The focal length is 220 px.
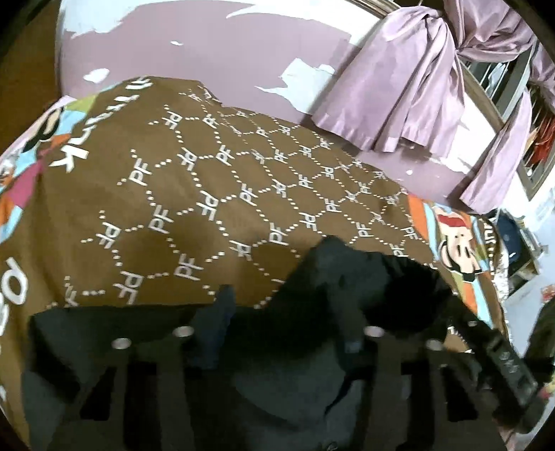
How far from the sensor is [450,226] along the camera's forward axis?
61.8 cm

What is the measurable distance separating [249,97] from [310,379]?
2.139ft

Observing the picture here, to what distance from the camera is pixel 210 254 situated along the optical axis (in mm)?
239

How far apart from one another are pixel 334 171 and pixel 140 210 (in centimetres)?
38.3

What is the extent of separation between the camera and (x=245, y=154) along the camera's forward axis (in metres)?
0.355

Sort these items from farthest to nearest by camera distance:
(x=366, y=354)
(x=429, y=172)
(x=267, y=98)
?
(x=429, y=172) > (x=267, y=98) > (x=366, y=354)

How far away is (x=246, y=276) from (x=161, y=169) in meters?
0.178

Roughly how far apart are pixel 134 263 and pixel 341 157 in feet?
1.631

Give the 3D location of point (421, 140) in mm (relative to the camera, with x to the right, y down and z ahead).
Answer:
(432, -259, 514)

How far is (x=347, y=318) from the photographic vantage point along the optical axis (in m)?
0.082

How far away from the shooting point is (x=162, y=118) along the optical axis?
0.269 m

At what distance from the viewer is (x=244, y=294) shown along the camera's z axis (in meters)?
0.226

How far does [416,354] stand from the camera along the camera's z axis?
0.194 feet

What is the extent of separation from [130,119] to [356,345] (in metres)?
0.385

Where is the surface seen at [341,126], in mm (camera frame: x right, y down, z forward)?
(181, -283, 558)

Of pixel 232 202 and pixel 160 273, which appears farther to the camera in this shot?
pixel 232 202

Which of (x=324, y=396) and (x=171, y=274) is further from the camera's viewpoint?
(x=171, y=274)

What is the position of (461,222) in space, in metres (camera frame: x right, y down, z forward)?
(0.738, -0.022, 0.643)

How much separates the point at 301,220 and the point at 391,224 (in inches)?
7.72

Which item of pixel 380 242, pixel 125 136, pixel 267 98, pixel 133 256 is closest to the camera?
pixel 133 256

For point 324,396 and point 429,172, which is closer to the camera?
point 324,396

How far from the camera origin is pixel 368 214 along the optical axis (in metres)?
0.402

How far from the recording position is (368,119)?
0.516 m
